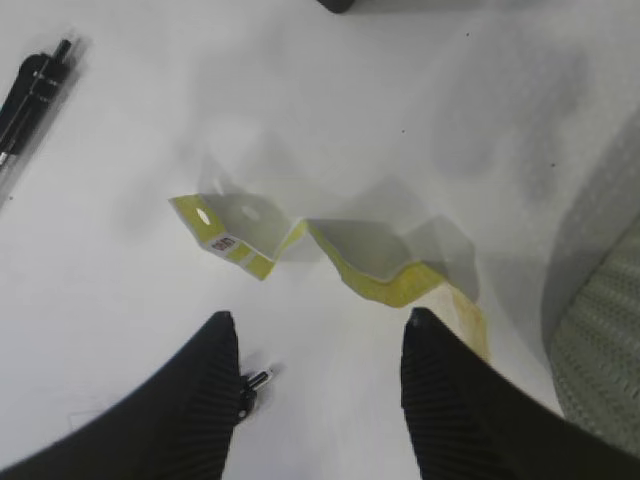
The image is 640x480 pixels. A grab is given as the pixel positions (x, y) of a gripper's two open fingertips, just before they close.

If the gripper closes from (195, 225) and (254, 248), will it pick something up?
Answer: No

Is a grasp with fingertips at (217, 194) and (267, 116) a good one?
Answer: No

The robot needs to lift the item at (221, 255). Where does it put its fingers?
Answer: [[204, 261], [248, 213]]

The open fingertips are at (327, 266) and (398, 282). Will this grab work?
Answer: No

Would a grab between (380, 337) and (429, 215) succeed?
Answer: Yes

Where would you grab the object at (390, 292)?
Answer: [[352, 307], [374, 240]]

